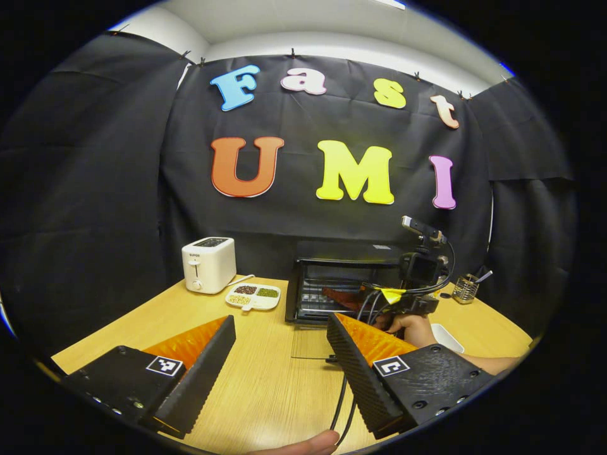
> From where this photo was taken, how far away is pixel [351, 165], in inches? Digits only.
31.4
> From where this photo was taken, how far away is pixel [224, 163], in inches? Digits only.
29.4
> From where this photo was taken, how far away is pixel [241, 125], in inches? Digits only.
29.2
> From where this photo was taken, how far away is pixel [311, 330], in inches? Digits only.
16.7
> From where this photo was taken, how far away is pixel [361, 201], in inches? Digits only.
31.7
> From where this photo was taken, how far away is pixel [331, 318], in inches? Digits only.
5.7
